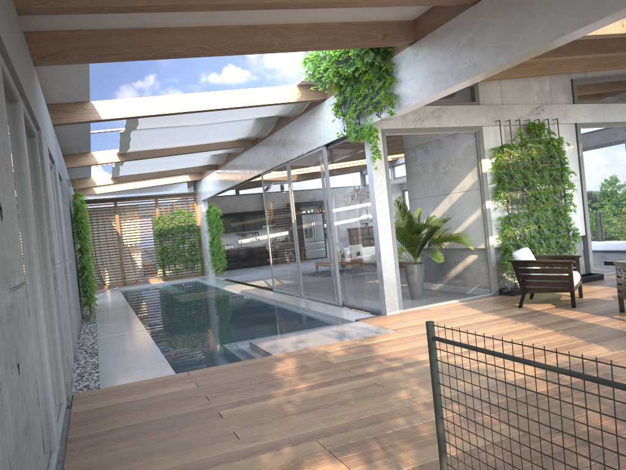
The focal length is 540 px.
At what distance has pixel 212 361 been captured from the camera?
6.36 m

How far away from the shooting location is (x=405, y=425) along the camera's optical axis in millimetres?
3549

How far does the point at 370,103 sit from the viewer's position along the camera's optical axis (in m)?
7.28

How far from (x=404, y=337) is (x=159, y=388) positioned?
272cm

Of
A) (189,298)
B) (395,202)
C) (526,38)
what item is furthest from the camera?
(189,298)

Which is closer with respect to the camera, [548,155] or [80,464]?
[80,464]

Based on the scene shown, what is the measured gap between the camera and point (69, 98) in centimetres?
723

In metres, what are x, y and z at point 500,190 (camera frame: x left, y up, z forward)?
(-2.87, 0.68, 8.31)

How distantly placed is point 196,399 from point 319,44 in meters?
3.89

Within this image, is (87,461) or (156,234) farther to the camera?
(156,234)

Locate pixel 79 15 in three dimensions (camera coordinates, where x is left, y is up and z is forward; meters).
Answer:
(2.04, 1.92, 4.74)

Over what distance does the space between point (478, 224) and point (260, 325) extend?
3746mm

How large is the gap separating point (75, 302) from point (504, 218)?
6766mm

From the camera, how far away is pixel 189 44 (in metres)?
5.43

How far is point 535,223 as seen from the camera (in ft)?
28.4

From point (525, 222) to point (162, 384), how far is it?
6088 millimetres

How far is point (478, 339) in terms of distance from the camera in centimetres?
569

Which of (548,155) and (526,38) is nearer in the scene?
(526,38)

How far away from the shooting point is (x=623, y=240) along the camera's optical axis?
962 centimetres

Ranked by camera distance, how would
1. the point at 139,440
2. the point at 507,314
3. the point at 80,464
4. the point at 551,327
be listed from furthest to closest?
the point at 507,314 → the point at 551,327 → the point at 139,440 → the point at 80,464

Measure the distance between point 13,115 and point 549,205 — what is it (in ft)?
26.2

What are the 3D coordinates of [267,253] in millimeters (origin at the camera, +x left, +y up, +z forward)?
(1875, -742, 22315)

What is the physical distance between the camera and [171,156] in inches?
516
